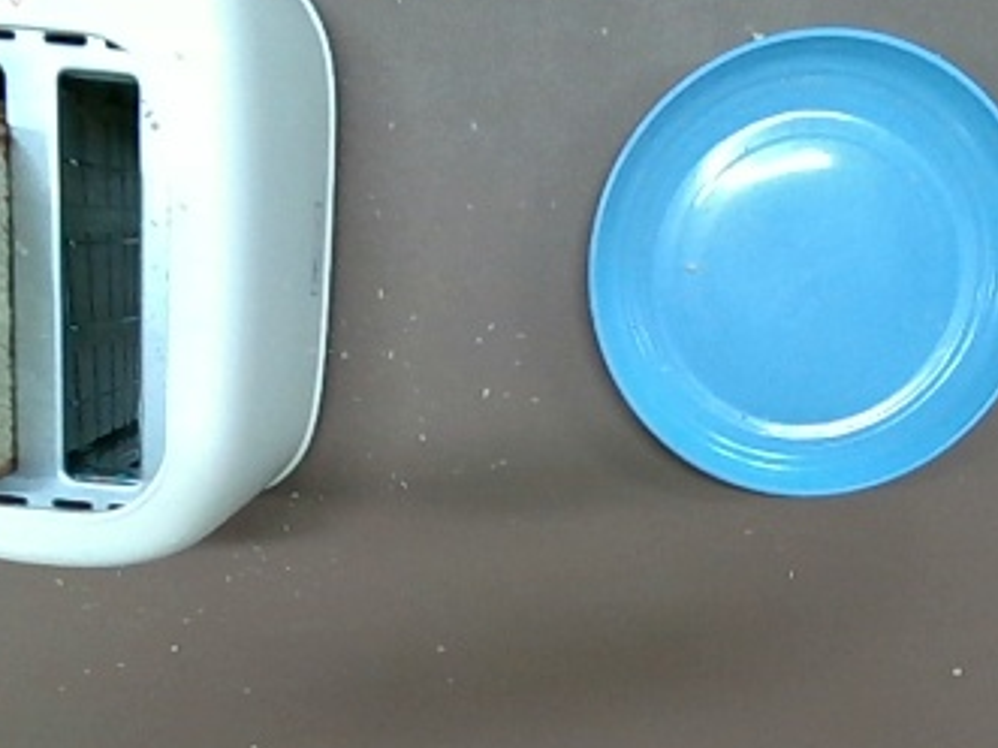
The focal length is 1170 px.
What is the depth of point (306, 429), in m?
0.520
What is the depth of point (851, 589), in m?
0.569
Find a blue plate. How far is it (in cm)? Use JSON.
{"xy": [818, 269], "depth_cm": 52.2}
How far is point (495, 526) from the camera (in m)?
0.560
